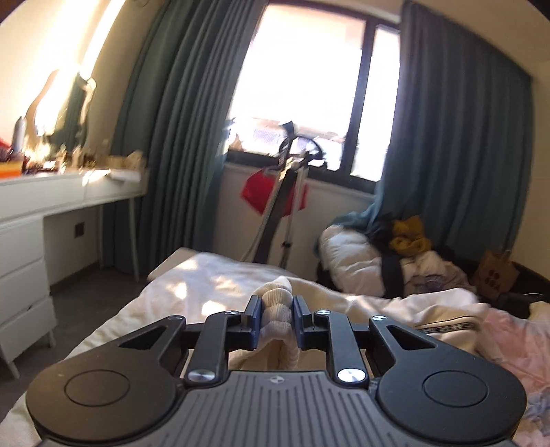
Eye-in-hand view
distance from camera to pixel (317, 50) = 59.6 inches
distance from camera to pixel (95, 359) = 2.4 inches
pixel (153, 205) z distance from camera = 64.1 inches
